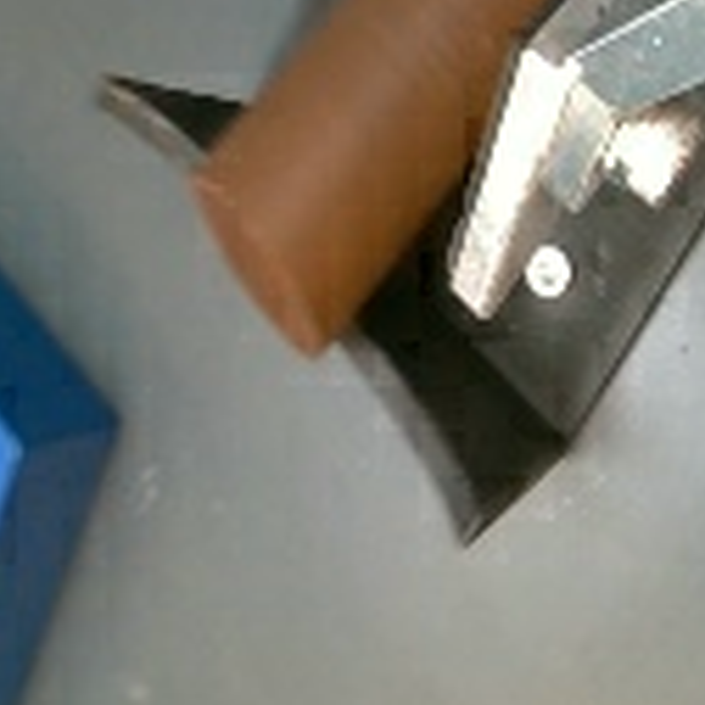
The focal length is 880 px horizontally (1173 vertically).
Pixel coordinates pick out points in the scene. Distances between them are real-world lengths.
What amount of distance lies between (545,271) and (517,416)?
1.13 inches

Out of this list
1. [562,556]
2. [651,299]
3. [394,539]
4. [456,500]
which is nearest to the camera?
[456,500]

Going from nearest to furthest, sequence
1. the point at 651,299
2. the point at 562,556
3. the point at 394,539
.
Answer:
1. the point at 651,299
2. the point at 562,556
3. the point at 394,539

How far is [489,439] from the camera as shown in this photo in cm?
20.6

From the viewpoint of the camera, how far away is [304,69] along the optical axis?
18.0 cm

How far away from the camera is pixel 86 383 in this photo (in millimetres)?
314

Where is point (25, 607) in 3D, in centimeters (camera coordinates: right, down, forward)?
(-11.9, 7.0, 31.5)

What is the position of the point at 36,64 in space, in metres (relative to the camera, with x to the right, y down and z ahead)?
(-0.122, -0.083, 0.320)

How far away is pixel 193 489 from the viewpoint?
0.984 feet

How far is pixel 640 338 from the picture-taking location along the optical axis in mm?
234

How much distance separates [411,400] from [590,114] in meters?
0.09

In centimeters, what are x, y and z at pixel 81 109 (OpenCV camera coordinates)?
(-10.0, -6.7, 31.1)

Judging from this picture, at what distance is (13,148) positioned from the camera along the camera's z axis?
0.33 meters

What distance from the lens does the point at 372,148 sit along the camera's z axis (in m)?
0.18

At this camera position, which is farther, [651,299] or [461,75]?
[651,299]

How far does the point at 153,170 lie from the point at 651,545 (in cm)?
17.6

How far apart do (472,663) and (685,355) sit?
0.09m

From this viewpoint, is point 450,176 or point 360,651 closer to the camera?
point 450,176

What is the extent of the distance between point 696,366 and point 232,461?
140mm

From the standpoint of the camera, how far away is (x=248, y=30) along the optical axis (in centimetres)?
27.8

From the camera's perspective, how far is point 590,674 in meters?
0.25

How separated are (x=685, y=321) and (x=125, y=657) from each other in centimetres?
20.6

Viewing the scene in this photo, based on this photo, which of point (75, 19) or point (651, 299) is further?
point (75, 19)
